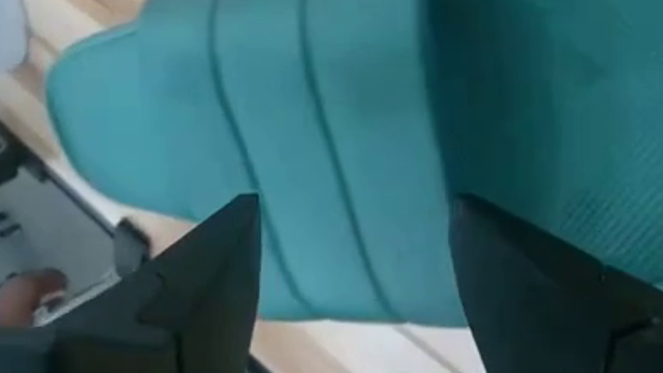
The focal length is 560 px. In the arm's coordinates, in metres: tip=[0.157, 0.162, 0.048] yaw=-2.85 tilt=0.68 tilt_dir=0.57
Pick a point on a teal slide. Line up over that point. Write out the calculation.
Teal slide: pixel (555, 47)
Spot straight below the gripper: (405, 166)
Gap right in the picture ≈ 0.017 m
Gap up in the picture ≈ 0.022 m
Picture right, in the arm's axes = (cos(yaw), sin(yaw)) = (cos(-2.85), sin(-2.85)) = (-0.958, -0.287)
Picture up, in the arm's axes = (-sin(yaw), cos(yaw)) = (0.287, -0.958)
Move = gap right · picture right + gap up · picture up = 0.017 · (-0.958, -0.287) + 0.022 · (0.287, -0.958) = (-0.010, -0.026) m
New position = tip + move = (0.157, 0.162) + (-0.010, -0.026) = (0.147, 0.136) m
Length of the move = √((-0.010)² + (-0.026)²) = 0.028 m
Lined up already (within 0.02 m)? 0.028 ≥ 0.02, so no
